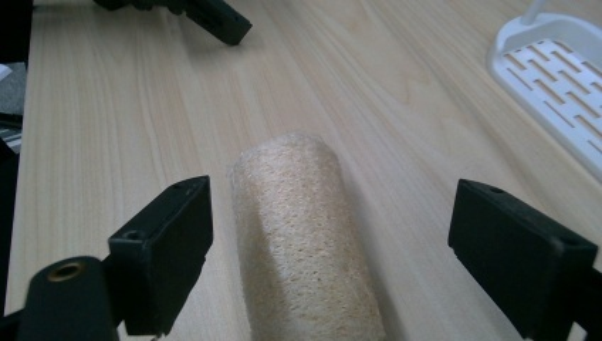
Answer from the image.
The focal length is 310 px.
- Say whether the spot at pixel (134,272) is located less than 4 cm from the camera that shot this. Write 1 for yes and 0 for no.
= 0
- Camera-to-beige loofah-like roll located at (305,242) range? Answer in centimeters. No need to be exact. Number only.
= 10
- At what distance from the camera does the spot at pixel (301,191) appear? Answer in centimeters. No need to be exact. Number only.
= 11
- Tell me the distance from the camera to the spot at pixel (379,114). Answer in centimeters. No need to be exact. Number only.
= 19
